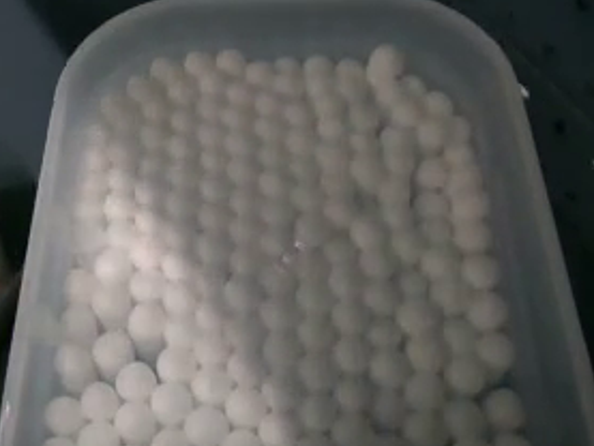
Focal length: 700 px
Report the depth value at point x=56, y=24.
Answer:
Point x=56, y=24 sits about 0.375 metres away.
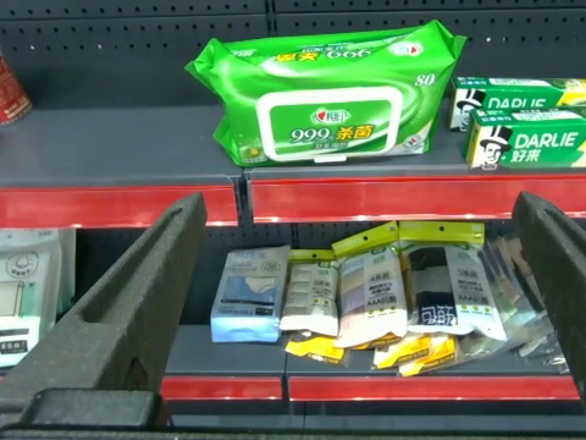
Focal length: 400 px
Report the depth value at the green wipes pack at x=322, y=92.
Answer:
The green wipes pack at x=322, y=92 sits about 0.293 metres away.
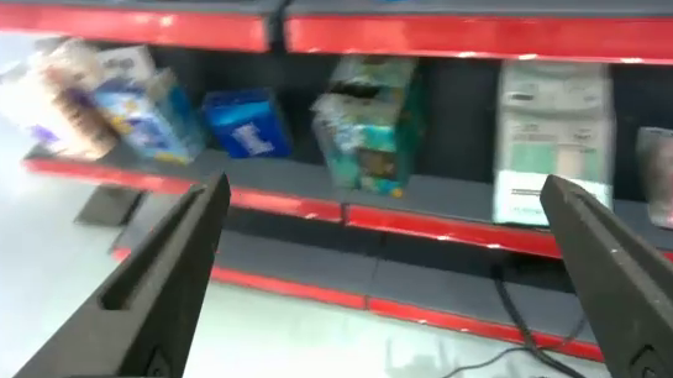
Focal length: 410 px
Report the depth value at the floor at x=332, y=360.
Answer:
The floor at x=332, y=360 sits about 1.081 metres away.
